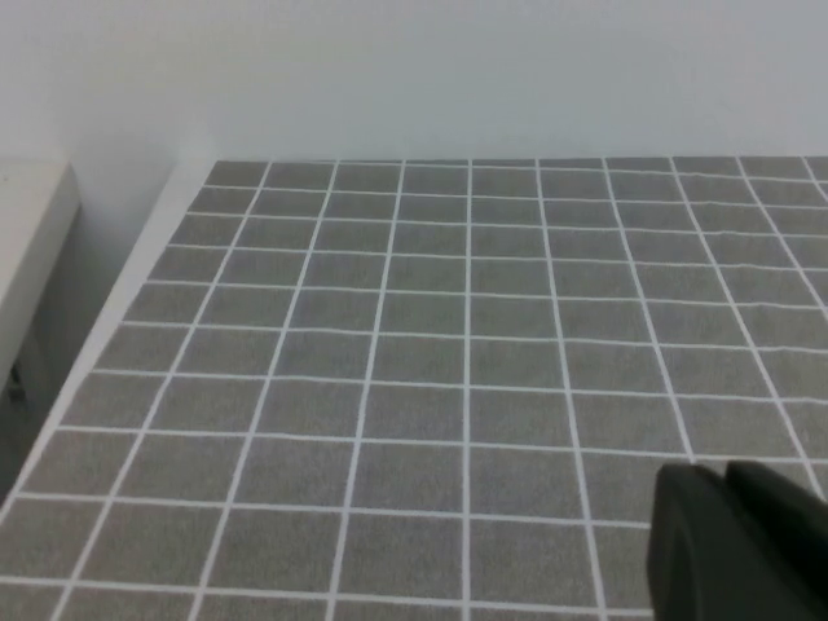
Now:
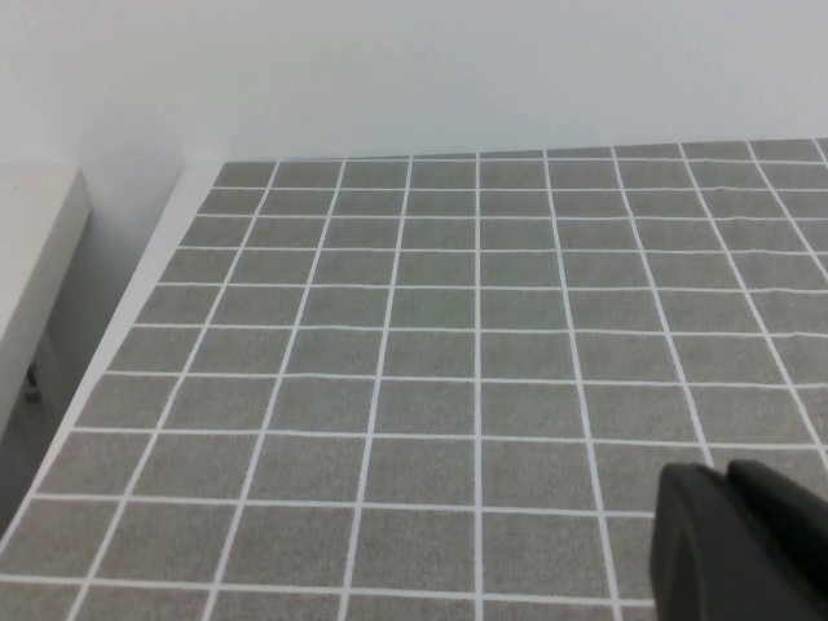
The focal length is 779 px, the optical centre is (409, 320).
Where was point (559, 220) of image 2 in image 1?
[550, 229]
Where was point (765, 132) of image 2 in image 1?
[754, 147]
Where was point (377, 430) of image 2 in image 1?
[365, 434]
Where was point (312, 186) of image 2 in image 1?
[304, 188]
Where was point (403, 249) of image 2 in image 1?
[393, 253]
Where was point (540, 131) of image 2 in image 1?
[532, 139]
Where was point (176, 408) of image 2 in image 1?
[163, 408]
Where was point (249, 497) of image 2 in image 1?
[235, 500]
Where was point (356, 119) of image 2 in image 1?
[349, 122]
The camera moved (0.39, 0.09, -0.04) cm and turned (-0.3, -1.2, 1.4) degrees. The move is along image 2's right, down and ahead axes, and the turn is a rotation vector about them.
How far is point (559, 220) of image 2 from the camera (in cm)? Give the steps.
In image 1: (550, 229)
Lens distortion: small
Corrected for the turn = (550, 229) rotated by (0.3, 1.2, -1.4) degrees = (565, 221)
Shift in x = 565 - 559 = 6 px, too small to triangulate
Depth by eye ≈ 50.6 cm
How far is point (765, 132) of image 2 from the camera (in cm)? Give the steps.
In image 1: (754, 147)
Lens distortion: small
Corrected for the turn = (754, 147) rotated by (0.3, 1.2, -1.4) degrees = (770, 132)
Shift in x = 770 - 765 = 5 px, too small to triangulate
Depth by eye ≈ 56.9 cm
